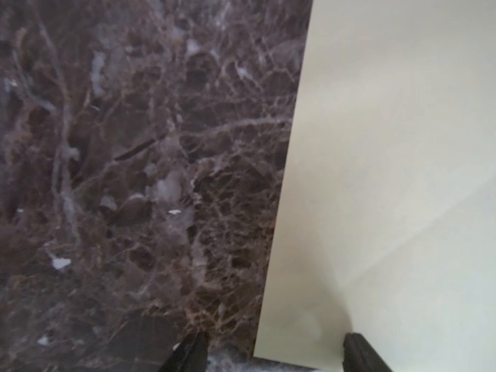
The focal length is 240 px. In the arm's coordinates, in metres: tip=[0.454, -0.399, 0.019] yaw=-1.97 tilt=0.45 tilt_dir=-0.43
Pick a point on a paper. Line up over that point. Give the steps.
Paper: at (446, 245)
Where the gripper would land: (273, 340)
Gap right in the picture ≈ 0.070 m
Gap up in the picture ≈ 0.037 m
Picture right, in the arm's axes = (cos(yaw), sin(yaw)) = (cos(-1.97), sin(-1.97)) = (-0.389, -0.921)
Picture up, in the arm's axes = (-sin(yaw), cos(yaw)) = (0.921, -0.389)
Move = gap right × picture right + gap up × picture up = 0.070 × (-0.389, -0.921) + 0.037 × (0.921, -0.389) = (0.007, -0.079) m
New position = tip + move = (0.454, -0.399) + (0.007, -0.079) = (0.461, -0.478) m
Distance to move = √(0.007² + (-0.079)²) = 0.079 m
Lined up before the move (within 0.02 m)? 0.079 ≥ 0.02, so no
